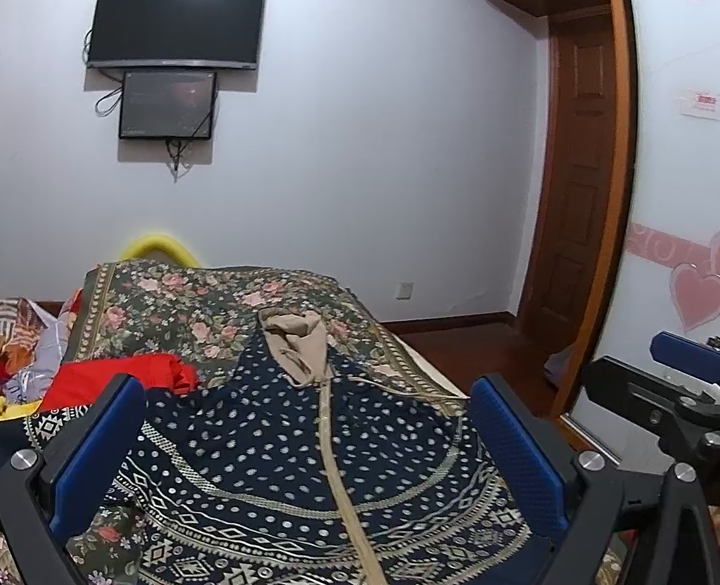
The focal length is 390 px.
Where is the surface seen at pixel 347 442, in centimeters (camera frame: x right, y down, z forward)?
(-1.4, 21.1, 51.8)

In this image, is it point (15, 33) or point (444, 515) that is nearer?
point (444, 515)

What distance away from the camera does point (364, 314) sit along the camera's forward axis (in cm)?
102.8

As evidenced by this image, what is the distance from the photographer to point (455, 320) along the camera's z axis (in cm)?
235.7

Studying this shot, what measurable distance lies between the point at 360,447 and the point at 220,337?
43.4 centimetres

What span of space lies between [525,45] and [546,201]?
100.3 cm

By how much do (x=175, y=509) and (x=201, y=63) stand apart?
60.90 inches

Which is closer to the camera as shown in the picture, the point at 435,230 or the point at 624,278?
the point at 624,278

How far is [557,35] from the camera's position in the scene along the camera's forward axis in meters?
1.835

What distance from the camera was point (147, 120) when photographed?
126.6 cm

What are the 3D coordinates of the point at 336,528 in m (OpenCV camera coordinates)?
(-0.016, 0.238, 0.338)

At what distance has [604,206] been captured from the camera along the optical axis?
1.751 metres

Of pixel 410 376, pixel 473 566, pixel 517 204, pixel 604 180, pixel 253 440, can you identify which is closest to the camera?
pixel 473 566

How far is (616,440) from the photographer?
43.37 inches

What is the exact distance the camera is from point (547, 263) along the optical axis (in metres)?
2.187

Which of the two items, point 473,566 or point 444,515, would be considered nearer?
point 473,566

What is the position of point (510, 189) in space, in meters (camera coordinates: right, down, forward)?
(0.943, -0.614, 2.214)

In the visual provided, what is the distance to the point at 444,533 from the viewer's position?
338 mm

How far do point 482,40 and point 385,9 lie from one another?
2.088ft

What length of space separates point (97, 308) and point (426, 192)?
168.2cm

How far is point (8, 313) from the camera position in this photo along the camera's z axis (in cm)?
80.4

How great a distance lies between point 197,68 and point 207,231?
717 mm

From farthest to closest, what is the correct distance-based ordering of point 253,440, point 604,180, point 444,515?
point 604,180 > point 253,440 > point 444,515
